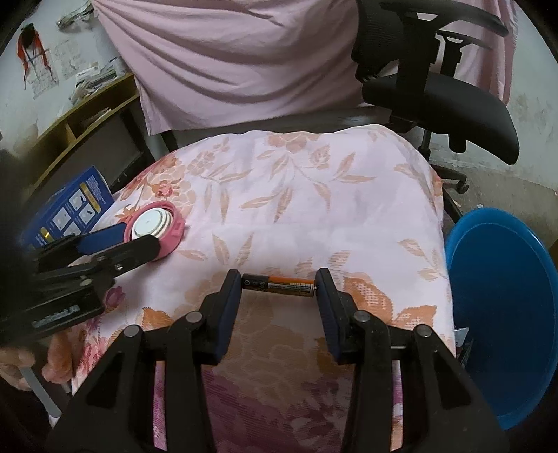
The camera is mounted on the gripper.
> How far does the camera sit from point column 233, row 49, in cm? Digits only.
64.6
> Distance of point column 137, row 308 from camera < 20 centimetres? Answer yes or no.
Yes.
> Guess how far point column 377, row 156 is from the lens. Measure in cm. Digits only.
16.0
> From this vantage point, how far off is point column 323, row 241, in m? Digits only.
0.135
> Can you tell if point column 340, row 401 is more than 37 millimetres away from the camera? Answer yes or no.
Yes.
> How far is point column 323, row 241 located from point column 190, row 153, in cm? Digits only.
19.5
